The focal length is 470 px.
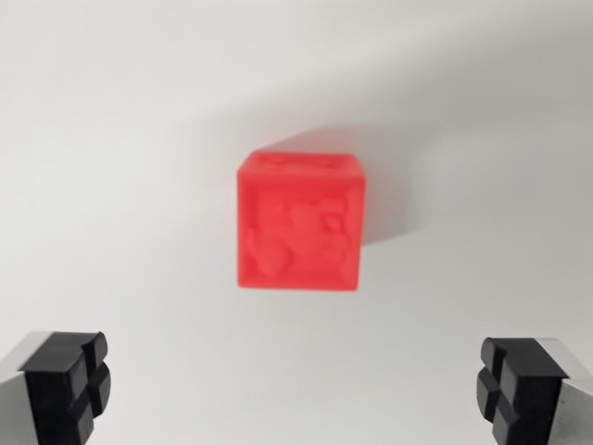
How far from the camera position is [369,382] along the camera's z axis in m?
0.278

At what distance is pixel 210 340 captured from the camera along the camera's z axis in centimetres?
27.0

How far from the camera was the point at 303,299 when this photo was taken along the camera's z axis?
263mm

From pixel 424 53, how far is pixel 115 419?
270 mm

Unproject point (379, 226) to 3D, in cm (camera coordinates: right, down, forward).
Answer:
(4.0, 0.1, 25.1)

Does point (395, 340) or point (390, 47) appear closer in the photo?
point (390, 47)

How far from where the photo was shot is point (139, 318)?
266 millimetres

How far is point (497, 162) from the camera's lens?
0.241 metres

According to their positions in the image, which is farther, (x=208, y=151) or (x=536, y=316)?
(x=536, y=316)

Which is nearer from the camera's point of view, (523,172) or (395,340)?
(523,172)

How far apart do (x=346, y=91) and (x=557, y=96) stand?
0.103m

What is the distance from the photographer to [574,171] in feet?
0.795

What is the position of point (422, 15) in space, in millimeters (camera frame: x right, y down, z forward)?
(55, -97, 221)

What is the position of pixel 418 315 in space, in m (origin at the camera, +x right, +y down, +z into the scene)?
(0.064, 0.052, 0.266)

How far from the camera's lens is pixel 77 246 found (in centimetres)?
25.3

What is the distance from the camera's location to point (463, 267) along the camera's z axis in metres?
0.258

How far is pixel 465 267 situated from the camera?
25.8cm

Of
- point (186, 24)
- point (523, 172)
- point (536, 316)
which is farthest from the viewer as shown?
point (536, 316)

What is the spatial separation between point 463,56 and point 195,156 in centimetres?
14.0

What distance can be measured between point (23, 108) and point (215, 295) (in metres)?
0.134

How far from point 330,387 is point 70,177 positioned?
0.607 ft

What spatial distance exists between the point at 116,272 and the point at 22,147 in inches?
3.07

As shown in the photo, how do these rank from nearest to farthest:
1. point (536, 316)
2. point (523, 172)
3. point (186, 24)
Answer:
point (186, 24) → point (523, 172) → point (536, 316)
